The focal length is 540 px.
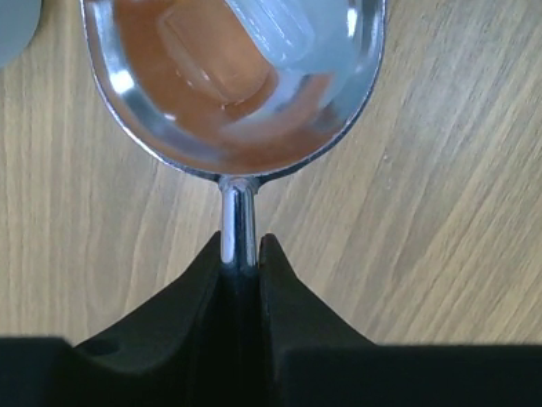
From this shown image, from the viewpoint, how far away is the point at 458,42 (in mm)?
197

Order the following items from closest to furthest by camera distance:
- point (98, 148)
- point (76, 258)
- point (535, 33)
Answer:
1. point (535, 33)
2. point (98, 148)
3. point (76, 258)

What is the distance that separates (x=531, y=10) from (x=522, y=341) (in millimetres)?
162

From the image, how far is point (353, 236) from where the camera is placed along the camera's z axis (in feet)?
0.82

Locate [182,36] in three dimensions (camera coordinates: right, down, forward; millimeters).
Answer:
(-17, -32, 103)

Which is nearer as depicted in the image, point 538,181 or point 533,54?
point 533,54

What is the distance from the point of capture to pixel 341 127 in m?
0.11

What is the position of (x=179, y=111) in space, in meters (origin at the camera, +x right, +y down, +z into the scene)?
(-0.018, -0.018, 0.106)

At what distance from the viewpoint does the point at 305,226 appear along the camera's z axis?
0.25 m

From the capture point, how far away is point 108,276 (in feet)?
0.95

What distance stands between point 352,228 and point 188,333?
0.572 feet

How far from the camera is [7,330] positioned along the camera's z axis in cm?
32.5

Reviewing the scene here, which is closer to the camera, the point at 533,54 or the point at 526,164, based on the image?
the point at 533,54

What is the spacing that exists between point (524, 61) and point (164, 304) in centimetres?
16.7

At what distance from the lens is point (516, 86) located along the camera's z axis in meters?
0.20

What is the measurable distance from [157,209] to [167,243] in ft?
0.07

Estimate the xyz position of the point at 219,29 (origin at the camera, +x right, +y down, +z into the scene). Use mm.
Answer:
(-10, -34, 103)

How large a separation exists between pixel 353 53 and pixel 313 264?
16.9 centimetres

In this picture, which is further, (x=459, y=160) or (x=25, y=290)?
(x=25, y=290)

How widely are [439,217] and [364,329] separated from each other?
0.08 metres

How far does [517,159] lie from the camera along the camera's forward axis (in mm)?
218

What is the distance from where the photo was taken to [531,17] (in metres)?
0.19

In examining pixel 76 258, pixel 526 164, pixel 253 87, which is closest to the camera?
pixel 253 87
